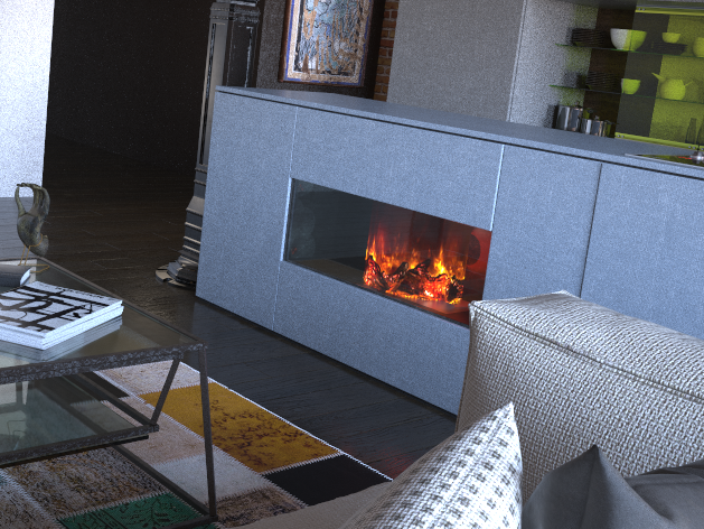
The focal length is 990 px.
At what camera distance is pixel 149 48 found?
292 inches

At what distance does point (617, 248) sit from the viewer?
101 inches

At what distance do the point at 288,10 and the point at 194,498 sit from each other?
4.85 meters

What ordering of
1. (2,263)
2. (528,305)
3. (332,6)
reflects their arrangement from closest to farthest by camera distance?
(528,305) < (2,263) < (332,6)

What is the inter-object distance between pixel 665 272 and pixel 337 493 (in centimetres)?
95

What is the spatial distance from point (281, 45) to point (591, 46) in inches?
80.2

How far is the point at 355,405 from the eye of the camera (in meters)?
2.98

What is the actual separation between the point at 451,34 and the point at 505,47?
0.40m

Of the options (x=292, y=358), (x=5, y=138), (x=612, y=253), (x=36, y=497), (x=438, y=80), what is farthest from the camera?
(x=438, y=80)

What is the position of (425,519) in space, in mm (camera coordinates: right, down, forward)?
(50, 175, 701)

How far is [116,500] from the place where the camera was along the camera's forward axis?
2172 millimetres

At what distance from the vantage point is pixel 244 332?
3.55m

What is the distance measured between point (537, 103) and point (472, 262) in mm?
3062

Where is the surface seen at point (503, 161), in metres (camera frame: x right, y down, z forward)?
(0.42, -0.29, 2.79)

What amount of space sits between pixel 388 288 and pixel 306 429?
0.61 meters

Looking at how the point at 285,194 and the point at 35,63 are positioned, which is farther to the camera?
the point at 35,63

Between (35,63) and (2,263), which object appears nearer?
(2,263)

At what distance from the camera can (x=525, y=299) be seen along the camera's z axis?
1732 mm

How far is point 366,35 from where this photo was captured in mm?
7024

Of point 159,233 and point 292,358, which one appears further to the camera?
point 159,233

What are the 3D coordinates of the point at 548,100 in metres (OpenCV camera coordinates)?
(1.14, -0.95, 5.81)

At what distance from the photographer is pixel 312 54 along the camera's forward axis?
672 cm

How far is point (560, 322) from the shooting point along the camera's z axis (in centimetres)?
159
